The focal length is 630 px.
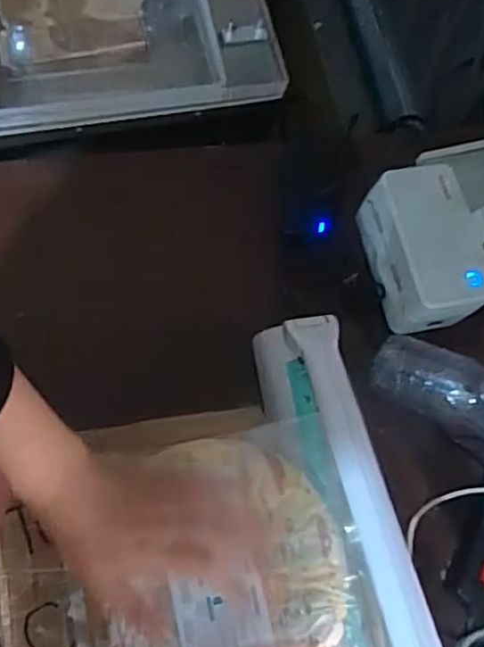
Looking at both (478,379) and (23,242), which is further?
(23,242)

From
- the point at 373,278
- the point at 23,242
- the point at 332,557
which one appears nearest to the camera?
the point at 332,557

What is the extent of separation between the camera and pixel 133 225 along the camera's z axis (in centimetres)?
73.6

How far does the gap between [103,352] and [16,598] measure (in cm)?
37.0

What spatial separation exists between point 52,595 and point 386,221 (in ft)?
1.443

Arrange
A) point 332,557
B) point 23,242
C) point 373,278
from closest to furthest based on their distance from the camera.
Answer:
point 332,557 → point 373,278 → point 23,242

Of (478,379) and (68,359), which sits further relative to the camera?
(68,359)

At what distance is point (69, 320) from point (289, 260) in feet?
0.951

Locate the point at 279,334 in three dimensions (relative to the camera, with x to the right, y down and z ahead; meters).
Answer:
(0.032, 0.010, 0.588)

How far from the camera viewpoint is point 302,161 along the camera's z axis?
0.722 metres

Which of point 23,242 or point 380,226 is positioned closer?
point 380,226

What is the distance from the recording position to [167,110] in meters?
0.696

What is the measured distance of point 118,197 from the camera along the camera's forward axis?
715 millimetres

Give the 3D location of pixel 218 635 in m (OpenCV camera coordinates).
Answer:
(-0.019, 0.231, 0.463)

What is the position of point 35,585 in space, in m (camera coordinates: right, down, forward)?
(-0.161, 0.203, 0.473)

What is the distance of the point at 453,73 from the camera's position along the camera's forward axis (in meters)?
1.104

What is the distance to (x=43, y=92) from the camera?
0.672m

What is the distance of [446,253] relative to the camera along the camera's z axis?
61.7 centimetres

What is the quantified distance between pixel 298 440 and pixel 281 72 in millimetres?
396

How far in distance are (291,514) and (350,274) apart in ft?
0.882

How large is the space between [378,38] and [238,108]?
24.67 inches

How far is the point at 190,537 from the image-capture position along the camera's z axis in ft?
1.364

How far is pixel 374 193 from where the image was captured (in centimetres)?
65.0
